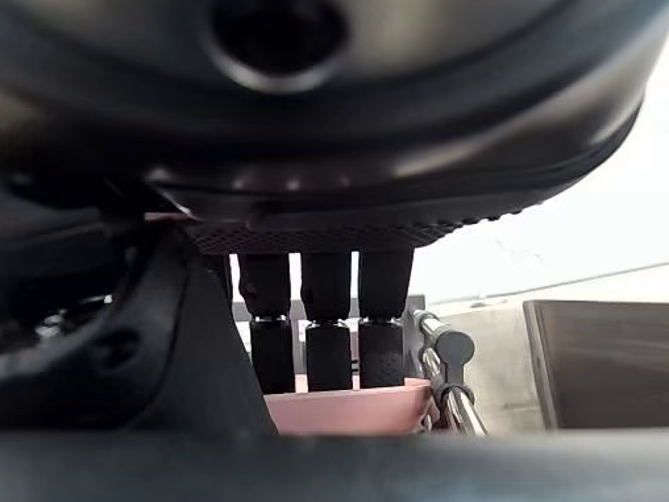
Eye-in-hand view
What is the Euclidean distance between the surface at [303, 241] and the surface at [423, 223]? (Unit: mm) 27 mm.
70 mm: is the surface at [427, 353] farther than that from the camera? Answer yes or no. Yes.
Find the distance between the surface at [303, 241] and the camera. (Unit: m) 0.090 m.
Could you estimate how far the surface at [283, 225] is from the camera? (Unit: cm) 7.4 cm.
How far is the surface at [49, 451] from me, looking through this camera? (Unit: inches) 1.8 in.
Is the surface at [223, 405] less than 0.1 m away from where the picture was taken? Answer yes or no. Yes.
